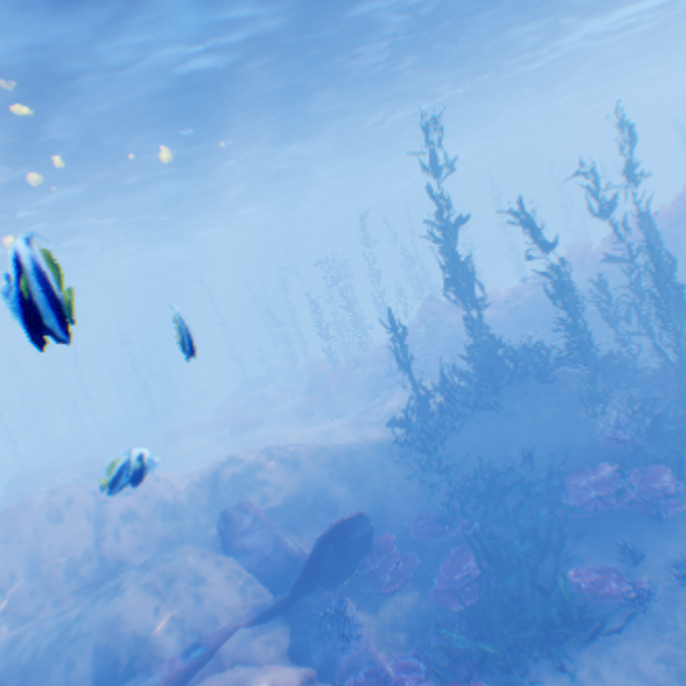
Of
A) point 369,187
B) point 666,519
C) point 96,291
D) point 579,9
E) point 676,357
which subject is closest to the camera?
point 666,519

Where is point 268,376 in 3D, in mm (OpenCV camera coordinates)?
(-5106, 2319, 47896)

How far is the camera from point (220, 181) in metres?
36.9

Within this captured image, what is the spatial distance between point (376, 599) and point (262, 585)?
7.25ft

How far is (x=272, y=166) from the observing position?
37.7 m

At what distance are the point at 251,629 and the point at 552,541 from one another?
19.4ft

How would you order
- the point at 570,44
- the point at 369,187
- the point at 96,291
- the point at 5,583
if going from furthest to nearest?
the point at 96,291, the point at 369,187, the point at 570,44, the point at 5,583

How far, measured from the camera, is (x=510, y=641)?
10.8 metres

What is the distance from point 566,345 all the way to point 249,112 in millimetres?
15448

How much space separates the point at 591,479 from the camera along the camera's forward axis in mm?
13207

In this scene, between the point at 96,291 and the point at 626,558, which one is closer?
the point at 626,558

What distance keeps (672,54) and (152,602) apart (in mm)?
49992

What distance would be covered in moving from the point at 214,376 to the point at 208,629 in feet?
186

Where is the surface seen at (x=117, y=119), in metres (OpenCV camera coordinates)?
(-6.87, -6.92, 20.95)

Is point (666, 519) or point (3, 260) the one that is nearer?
point (666, 519)

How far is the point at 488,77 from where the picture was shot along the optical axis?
1288 inches

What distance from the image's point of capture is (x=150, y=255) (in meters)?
62.0

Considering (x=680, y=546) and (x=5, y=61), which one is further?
(x=5, y=61)

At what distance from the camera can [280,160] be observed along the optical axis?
36612 mm

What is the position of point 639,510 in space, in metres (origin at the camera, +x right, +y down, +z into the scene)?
(5.96, 3.34, 12.87)

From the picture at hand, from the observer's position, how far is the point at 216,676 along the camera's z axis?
11.1m

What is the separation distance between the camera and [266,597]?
12064mm

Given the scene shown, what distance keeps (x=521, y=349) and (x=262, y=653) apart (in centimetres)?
854
